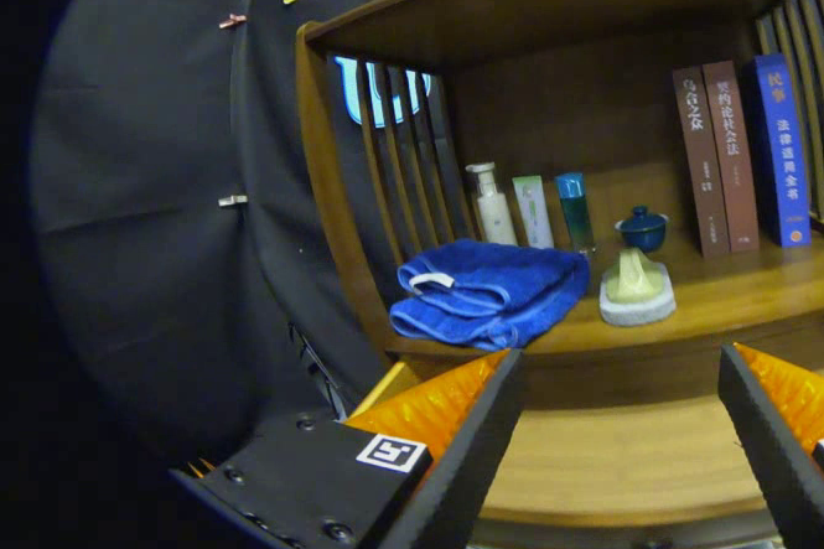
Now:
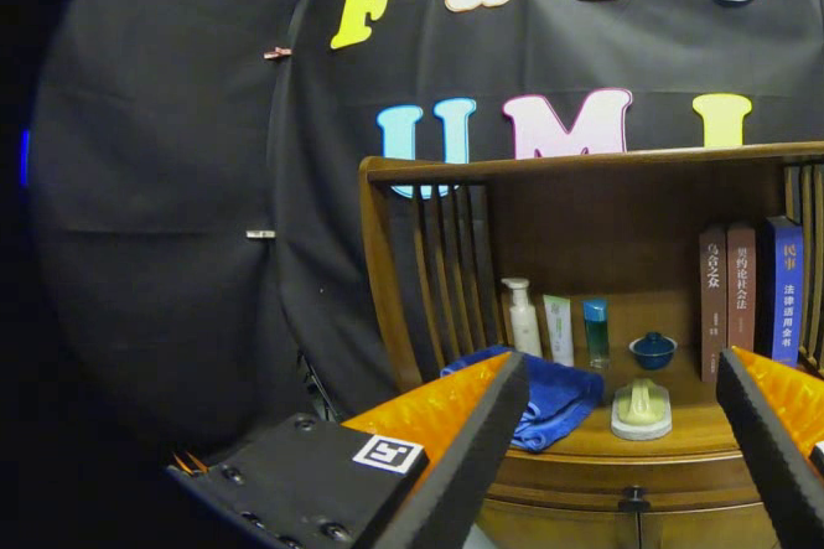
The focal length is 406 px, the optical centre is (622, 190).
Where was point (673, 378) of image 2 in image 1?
[670, 259]
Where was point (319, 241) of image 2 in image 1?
[290, 194]
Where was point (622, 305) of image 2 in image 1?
[602, 184]
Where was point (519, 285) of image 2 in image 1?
[484, 169]
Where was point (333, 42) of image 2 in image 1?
out of view
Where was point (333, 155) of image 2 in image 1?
[296, 103]
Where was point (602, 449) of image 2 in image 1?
[593, 341]
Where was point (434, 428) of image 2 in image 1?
on the gripper
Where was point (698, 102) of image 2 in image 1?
out of view
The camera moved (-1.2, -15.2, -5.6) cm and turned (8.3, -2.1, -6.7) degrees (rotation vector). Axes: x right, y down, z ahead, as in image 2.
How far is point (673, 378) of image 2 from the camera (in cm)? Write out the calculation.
In image 1: (670, 259)
Lens distortion: too large to triangulate
Depth ≈ 56.2 cm
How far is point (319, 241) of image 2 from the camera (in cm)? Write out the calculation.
In image 1: (290, 194)
Lens distortion: too large to triangulate
Depth ≈ 102.8 cm
